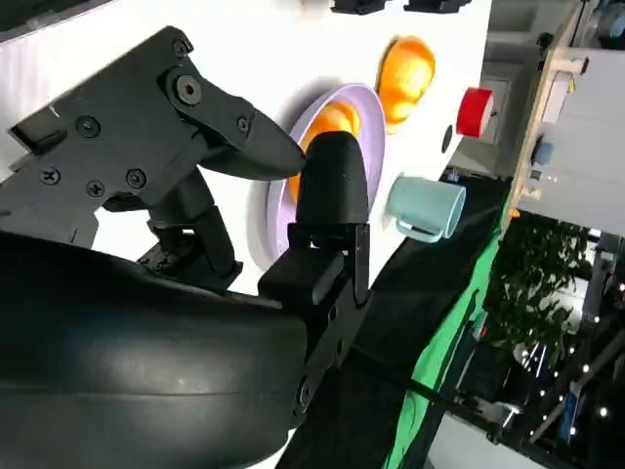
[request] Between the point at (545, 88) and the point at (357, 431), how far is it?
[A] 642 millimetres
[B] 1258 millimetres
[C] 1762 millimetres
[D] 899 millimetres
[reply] C
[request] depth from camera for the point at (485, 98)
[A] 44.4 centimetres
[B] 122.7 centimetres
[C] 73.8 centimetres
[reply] C
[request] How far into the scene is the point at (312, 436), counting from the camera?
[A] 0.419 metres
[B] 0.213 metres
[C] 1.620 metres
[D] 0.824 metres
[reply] D
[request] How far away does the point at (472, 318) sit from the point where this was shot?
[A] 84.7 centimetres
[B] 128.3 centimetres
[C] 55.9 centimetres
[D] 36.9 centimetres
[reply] B
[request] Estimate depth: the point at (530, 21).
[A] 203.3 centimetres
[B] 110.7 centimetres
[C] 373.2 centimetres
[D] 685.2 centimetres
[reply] A
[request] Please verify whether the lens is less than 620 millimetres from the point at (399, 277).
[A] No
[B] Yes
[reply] A
